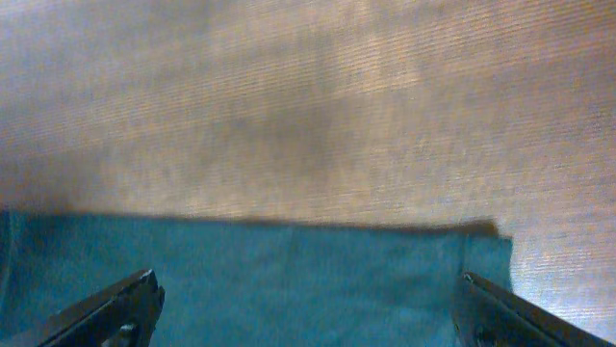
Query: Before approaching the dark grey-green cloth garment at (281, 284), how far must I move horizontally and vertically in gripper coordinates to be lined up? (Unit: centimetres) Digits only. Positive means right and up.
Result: (-1.5, -6.9)
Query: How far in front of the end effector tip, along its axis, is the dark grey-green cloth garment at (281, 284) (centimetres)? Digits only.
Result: 7.2
